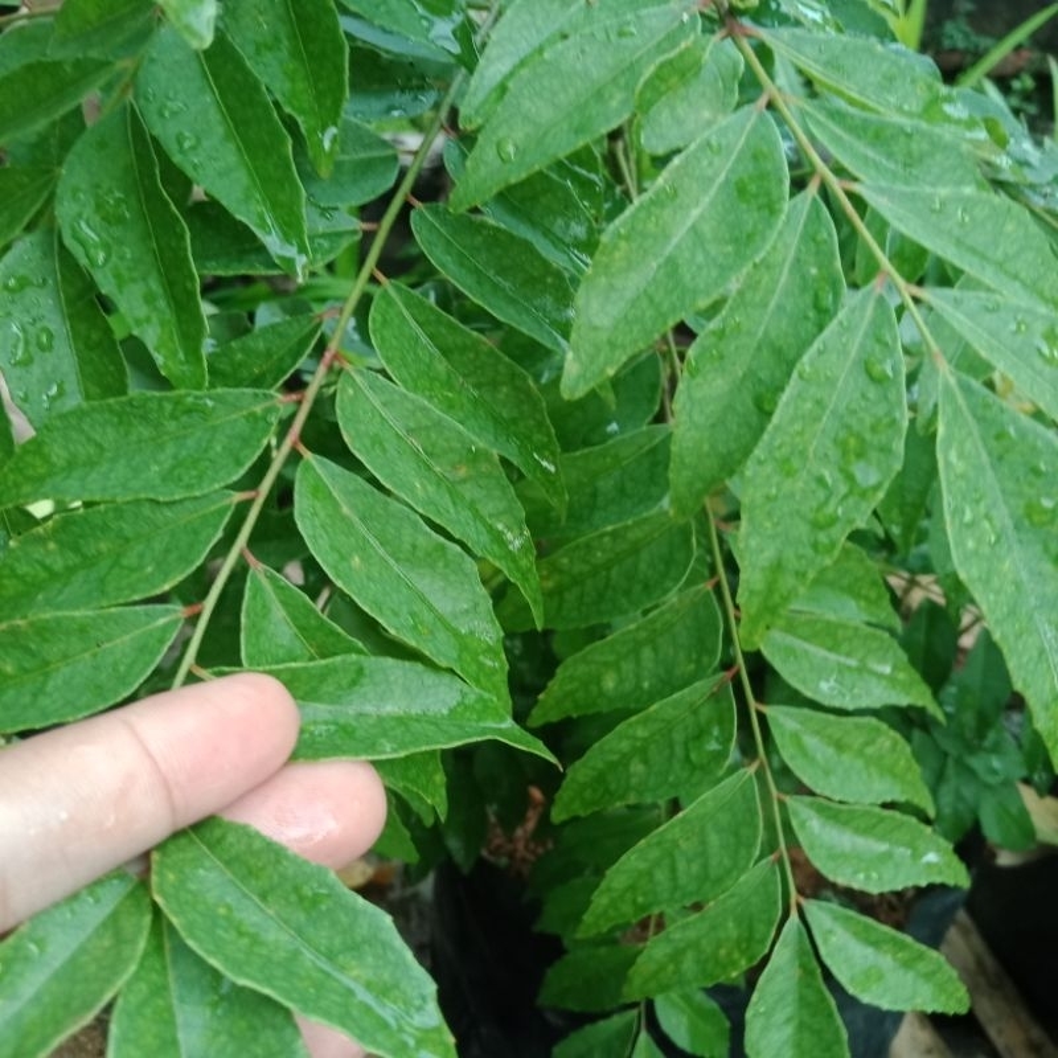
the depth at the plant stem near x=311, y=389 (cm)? 24 cm or so.
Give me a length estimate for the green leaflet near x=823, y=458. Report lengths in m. It comes to about 0.05 m.
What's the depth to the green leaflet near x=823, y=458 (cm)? 21 cm or so.
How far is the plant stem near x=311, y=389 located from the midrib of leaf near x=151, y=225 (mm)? About 32 mm, straight-line.
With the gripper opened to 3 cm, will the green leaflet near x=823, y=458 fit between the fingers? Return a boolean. true
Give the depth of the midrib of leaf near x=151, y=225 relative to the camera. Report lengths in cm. Maybe 23 cm.
